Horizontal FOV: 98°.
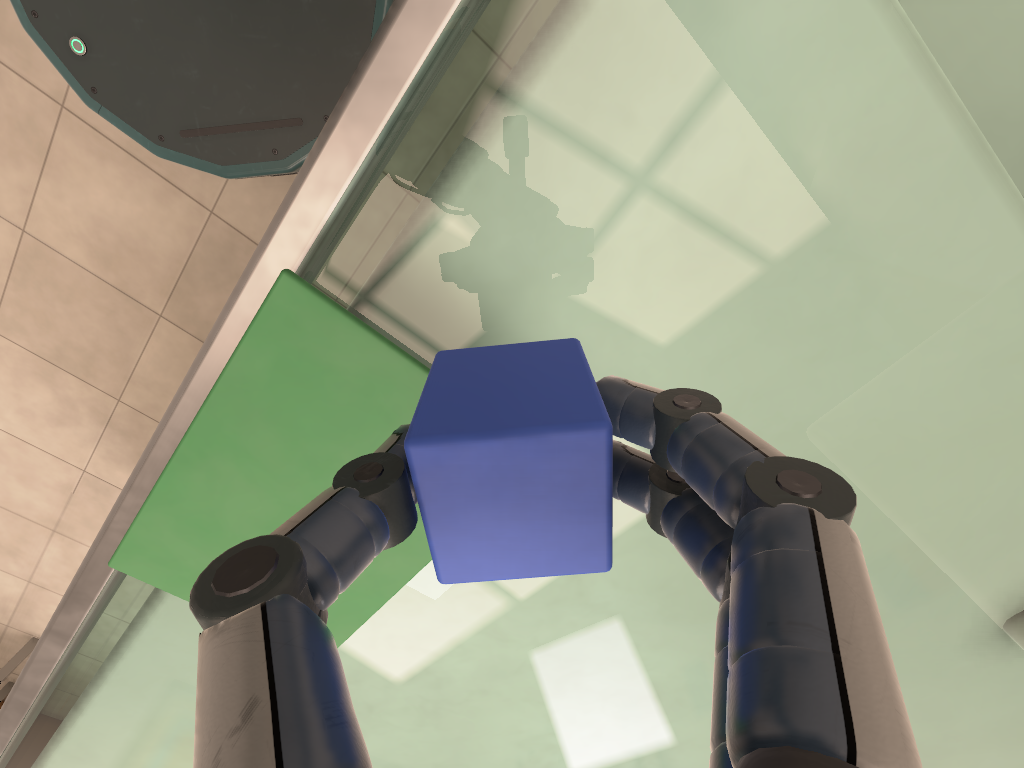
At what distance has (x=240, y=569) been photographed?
7.5 cm

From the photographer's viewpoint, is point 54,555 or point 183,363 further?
point 54,555

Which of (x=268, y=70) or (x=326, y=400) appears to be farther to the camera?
(x=268, y=70)

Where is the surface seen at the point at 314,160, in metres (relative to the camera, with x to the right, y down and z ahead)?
(-0.084, -0.095, 0.191)

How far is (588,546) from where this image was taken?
0.101 meters

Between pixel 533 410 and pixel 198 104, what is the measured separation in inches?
32.91

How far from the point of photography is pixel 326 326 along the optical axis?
18.8cm

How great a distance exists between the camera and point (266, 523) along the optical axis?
240mm

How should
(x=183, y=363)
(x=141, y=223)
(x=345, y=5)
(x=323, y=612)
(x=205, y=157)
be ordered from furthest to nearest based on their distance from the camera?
(x=183, y=363) → (x=141, y=223) → (x=205, y=157) → (x=345, y=5) → (x=323, y=612)

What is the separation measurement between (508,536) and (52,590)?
2189 mm

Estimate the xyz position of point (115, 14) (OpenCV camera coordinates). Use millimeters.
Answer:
(-536, -500, 608)

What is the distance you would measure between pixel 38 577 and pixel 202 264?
52.74 inches

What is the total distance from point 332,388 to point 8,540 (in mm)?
1975

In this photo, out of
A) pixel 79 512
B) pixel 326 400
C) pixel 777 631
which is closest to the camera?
pixel 777 631

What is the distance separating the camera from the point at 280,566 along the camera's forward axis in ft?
0.245

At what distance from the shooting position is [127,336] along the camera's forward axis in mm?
1084

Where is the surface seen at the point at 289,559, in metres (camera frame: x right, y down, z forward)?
(-0.038, 0.030, 0.076)

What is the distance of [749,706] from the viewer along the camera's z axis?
0.045 m

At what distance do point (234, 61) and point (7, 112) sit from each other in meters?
0.641

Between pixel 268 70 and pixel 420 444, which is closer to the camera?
pixel 420 444

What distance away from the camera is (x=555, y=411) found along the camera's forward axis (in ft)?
0.304

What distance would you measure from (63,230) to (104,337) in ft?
0.813

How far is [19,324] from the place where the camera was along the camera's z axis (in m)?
1.073
